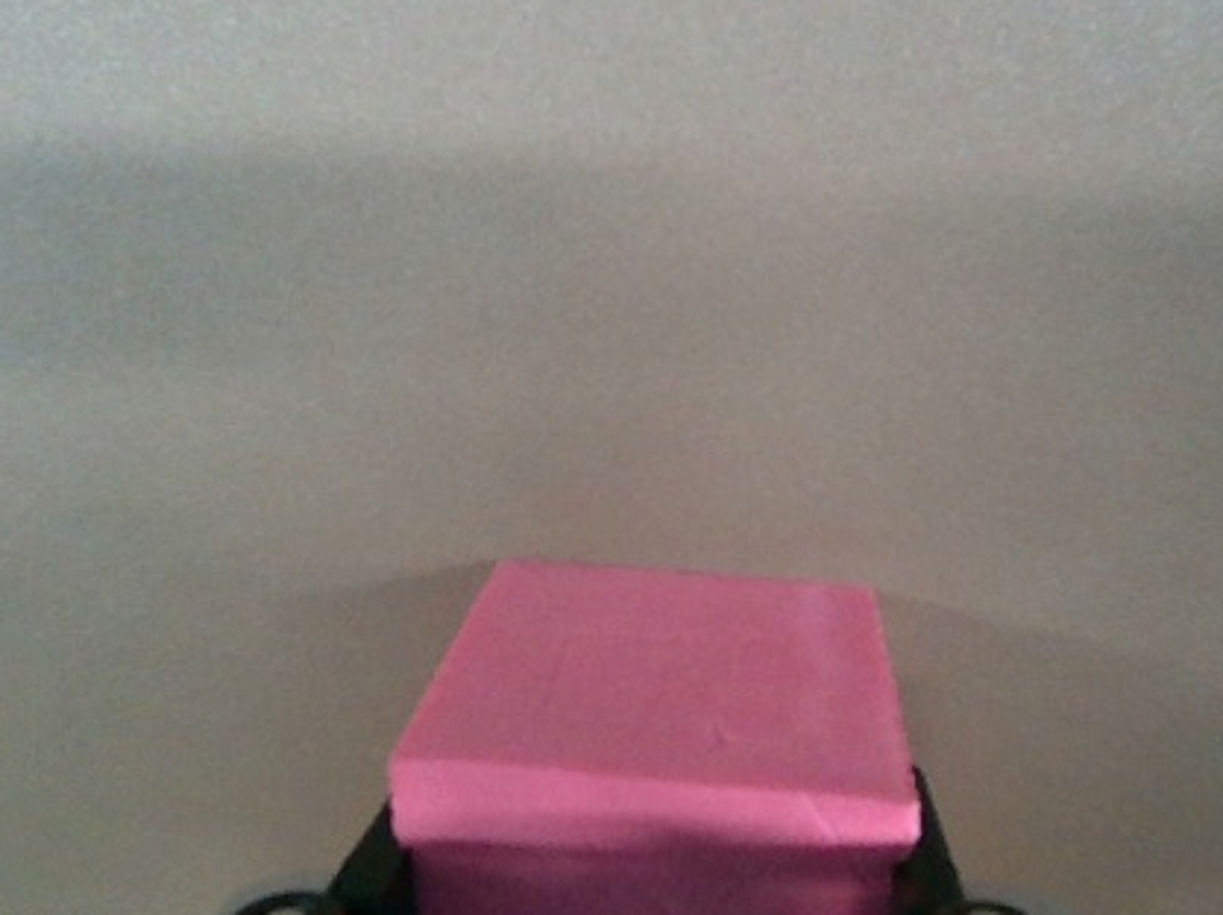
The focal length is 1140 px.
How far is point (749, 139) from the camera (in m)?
0.16
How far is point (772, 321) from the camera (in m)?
0.17
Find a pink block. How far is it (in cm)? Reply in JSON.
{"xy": [652, 793], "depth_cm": 12.7}
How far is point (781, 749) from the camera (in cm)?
13.5
